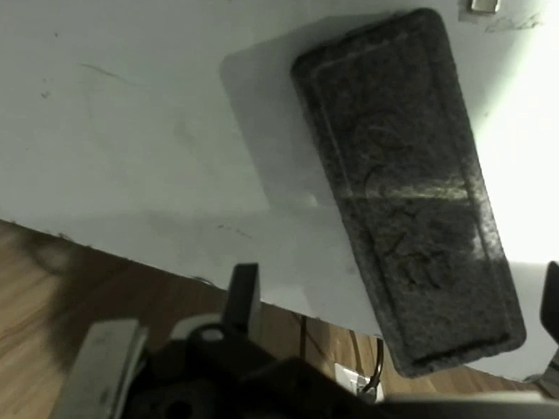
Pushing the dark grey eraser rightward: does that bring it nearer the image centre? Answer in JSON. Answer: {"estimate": "no"}
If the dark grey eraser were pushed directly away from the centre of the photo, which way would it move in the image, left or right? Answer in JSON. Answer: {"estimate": "right"}
